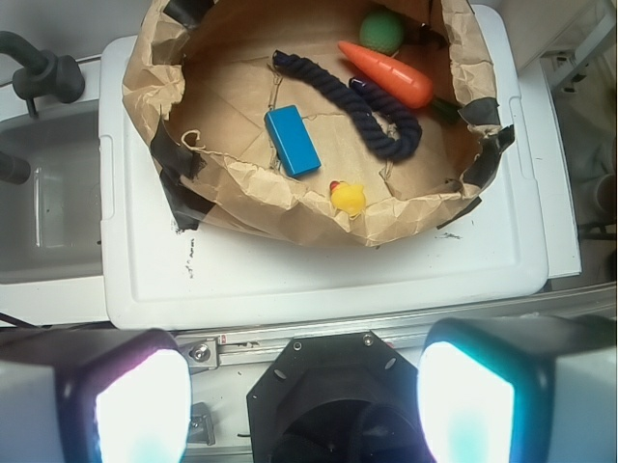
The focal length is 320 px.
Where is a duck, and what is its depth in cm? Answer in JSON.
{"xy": [347, 198], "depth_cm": 27.6}
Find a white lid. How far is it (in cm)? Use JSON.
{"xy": [318, 270], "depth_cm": 29.5}
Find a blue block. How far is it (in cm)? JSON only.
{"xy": [291, 141], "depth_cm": 28.9}
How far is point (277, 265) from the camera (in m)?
0.297
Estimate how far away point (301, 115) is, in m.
0.301
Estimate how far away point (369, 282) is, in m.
0.294
